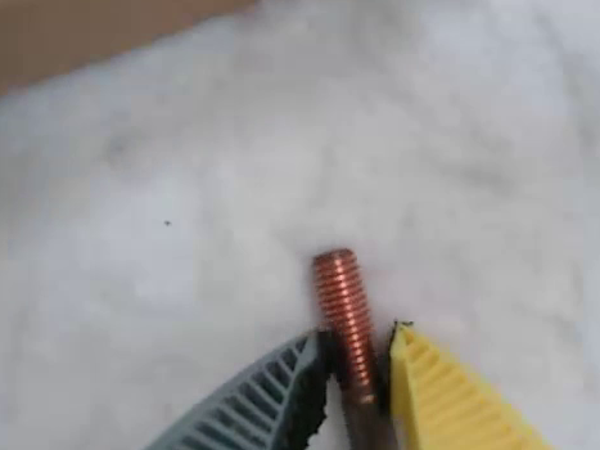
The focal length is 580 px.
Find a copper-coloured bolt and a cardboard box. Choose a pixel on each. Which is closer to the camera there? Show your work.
Copper-coloured bolt: pixel (347, 316), depth ≈ 11.6 cm
Cardboard box: pixel (100, 8), depth ≈ 8.6 cm
Comparison: 8.6 < 11.6
Answer: cardboard box
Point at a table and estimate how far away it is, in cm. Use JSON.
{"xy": [563, 188], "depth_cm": 12.2}
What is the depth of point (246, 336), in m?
0.122
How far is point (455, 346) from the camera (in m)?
0.124
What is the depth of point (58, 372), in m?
0.121
